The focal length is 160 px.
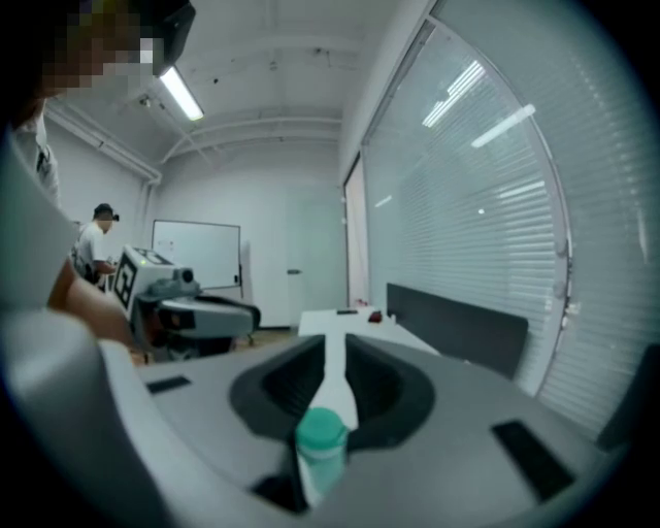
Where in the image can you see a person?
[96, 242]

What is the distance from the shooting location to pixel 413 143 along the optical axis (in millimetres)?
685

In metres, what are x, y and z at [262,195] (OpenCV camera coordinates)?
(-1.250, -1.127, 2.448)

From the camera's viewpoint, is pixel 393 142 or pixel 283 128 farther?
pixel 283 128

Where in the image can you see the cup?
[321,438]

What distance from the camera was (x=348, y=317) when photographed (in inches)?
43.41

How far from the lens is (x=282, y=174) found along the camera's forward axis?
2503 mm

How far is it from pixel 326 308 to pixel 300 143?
3085mm

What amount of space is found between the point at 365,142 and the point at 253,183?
209.0 cm

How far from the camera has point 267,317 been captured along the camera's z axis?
2.417 metres

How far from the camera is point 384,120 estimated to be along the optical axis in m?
0.930

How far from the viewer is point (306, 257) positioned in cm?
234.9

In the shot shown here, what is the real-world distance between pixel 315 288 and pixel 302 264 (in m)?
0.414

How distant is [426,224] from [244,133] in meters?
3.308

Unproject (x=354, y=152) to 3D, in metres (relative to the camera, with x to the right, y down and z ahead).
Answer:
(0.247, -1.321, 1.665)

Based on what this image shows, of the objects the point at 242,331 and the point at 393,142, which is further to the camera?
the point at 393,142

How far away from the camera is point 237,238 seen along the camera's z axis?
219.7 cm

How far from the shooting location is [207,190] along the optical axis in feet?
7.522

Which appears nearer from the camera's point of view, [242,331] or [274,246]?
[242,331]
